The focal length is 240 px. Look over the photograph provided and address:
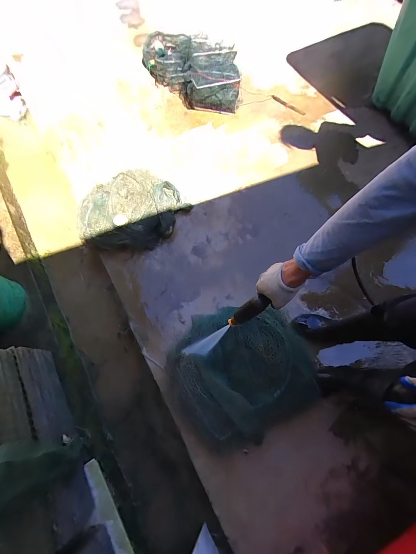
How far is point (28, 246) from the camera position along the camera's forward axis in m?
1.245

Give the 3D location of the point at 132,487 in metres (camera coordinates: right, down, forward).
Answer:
(-0.302, 0.845, 0.971)

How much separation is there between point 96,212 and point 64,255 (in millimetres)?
368

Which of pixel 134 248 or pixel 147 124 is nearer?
pixel 134 248

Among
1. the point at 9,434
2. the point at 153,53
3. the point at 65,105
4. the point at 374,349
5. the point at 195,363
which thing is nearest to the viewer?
the point at 9,434

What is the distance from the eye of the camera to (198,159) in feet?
5.363

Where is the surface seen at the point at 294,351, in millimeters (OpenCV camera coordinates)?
(346, 299, 965)

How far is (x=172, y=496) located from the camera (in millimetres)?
1024

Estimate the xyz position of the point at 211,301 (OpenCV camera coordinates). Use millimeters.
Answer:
(18, 113, 1128)

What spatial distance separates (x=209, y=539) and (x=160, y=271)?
42.17 inches

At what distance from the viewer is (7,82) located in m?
1.414

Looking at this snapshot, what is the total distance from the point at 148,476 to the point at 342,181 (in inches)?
68.84

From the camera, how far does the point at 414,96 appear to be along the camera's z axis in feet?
4.583

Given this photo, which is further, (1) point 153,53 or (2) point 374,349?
(1) point 153,53

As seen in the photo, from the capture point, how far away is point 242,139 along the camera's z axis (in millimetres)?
1520

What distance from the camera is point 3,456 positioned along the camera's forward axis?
538 mm

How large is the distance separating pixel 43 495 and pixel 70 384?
42.2 centimetres

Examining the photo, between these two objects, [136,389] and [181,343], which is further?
[136,389]

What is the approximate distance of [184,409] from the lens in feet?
2.946

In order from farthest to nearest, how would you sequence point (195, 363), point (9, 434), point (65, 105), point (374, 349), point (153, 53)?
point (153, 53), point (65, 105), point (374, 349), point (195, 363), point (9, 434)

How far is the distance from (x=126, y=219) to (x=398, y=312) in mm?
1063

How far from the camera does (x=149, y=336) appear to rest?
42.33 inches

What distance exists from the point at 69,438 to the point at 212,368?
1.806 ft
